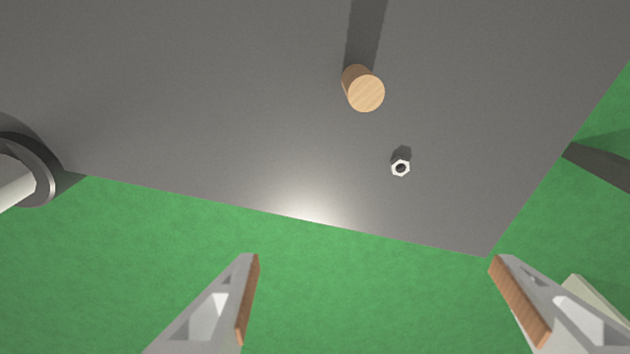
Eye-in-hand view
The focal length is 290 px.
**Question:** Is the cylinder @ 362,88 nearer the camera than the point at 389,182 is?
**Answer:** yep

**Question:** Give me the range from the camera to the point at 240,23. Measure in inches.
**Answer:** 11 in

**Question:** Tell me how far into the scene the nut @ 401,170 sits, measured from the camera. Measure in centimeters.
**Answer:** 33 cm

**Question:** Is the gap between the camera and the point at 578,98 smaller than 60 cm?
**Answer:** yep

